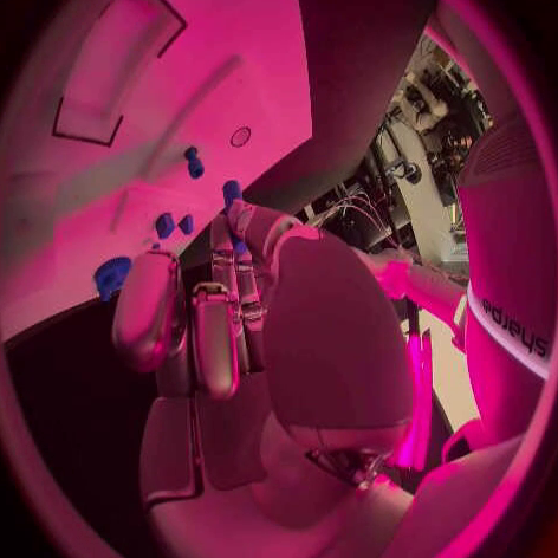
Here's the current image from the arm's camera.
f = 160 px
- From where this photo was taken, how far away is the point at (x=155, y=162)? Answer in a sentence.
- It's roughly 9.4 cm from the lens.
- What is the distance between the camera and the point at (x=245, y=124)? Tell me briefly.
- 12.2 cm, roughly.
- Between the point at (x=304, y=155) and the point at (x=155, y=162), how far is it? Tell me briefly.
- Roughly 24.2 cm in a straight line.
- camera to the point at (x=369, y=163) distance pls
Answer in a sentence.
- I'd estimate 46.6 cm.
